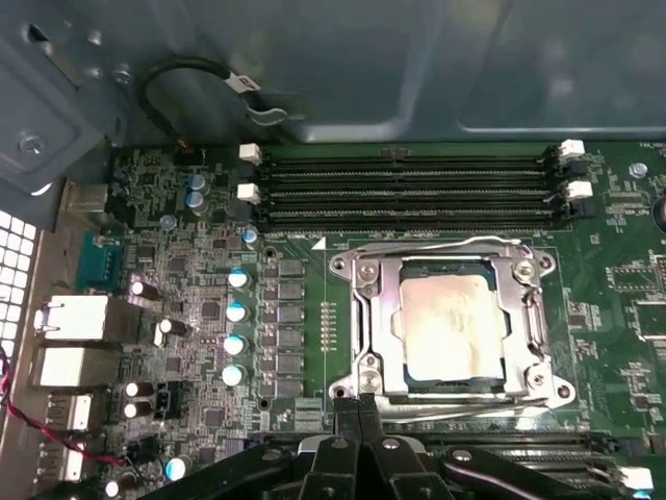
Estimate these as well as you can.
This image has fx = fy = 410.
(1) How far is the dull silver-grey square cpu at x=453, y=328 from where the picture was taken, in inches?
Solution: That's 6.8 in.
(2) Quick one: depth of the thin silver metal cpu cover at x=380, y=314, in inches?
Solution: It's 7.0 in away.
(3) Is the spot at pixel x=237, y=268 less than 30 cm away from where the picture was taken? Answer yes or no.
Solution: yes
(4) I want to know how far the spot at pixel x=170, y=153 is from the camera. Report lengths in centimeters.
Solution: Looks like 20.7 cm.
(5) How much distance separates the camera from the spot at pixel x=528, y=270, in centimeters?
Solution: About 18.1 cm from the camera.
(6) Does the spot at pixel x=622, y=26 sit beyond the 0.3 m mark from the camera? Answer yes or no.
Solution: no
